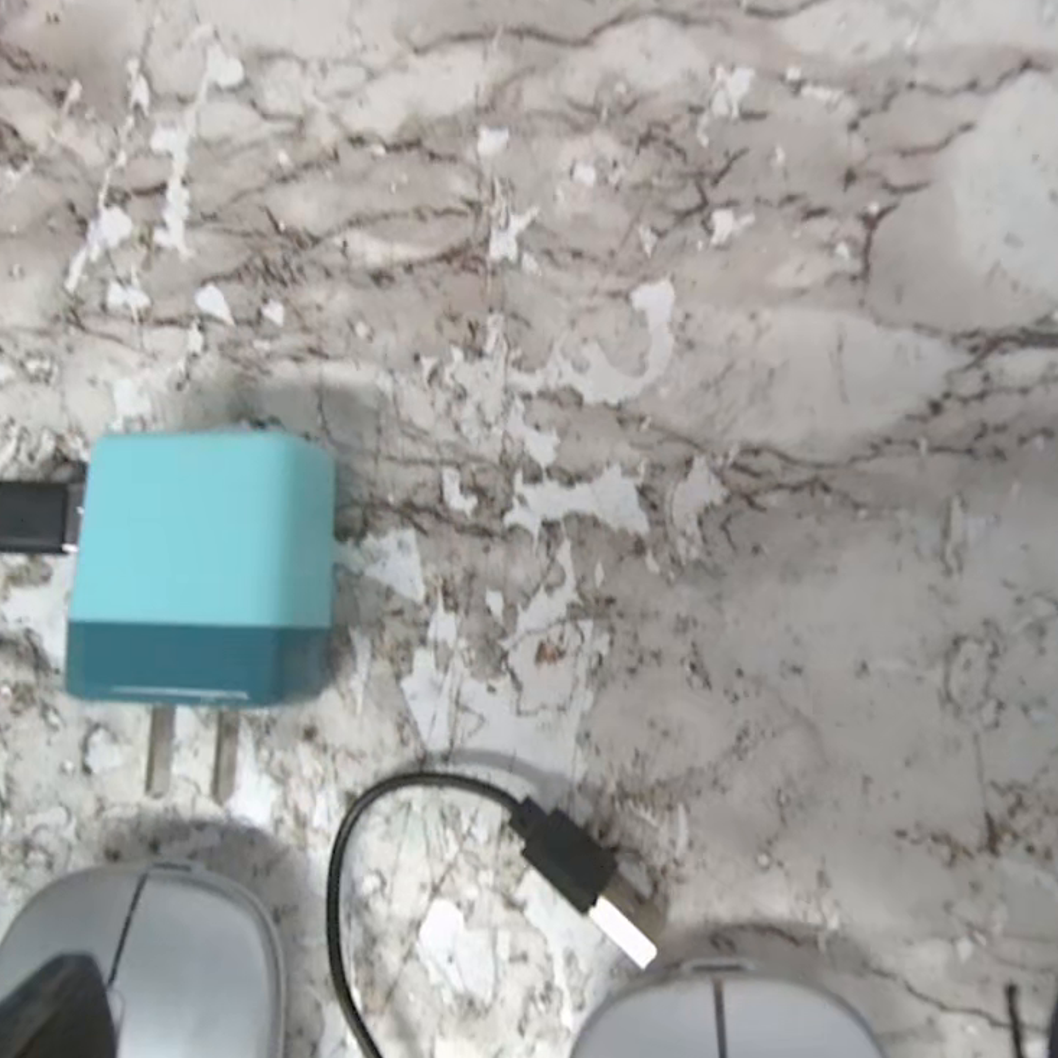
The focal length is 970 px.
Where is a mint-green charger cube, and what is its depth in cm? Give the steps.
Position in the image: (205, 529)
Opposite edges: (75, 564), (332, 570)
Apparent size = √((332 - 75)² + (570 - 564)²) = 257 px
Actual size ≈ 4.4 cm
Depth = focal length · actual size / apparent size = 970 · 4.4 / 257 = 16.6 cm
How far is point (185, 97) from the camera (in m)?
0.210
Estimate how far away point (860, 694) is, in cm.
17.3
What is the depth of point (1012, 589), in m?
0.171
